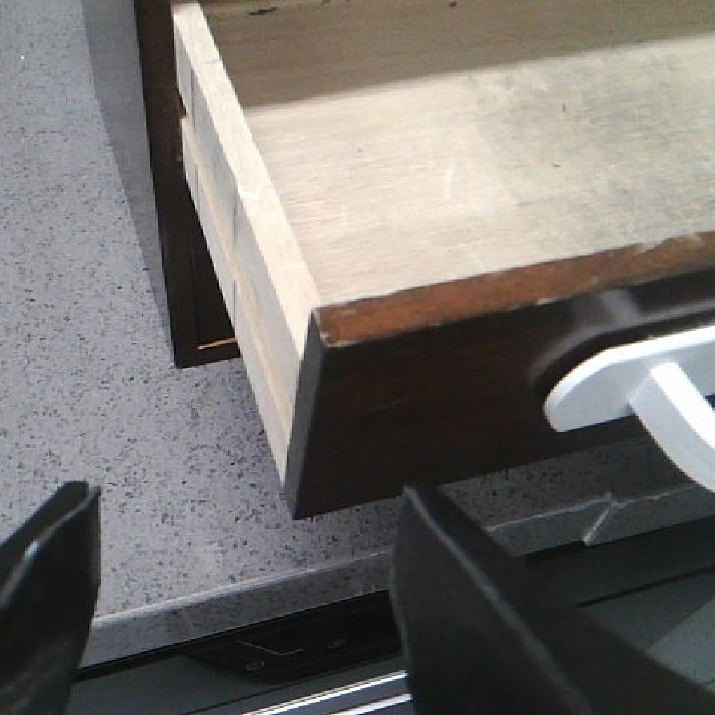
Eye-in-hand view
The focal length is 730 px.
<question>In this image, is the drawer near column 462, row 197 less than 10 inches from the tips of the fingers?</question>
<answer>yes</answer>
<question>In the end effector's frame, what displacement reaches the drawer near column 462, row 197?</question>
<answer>right 3.1 inches, up 0.9 inches and forward 6.5 inches</answer>
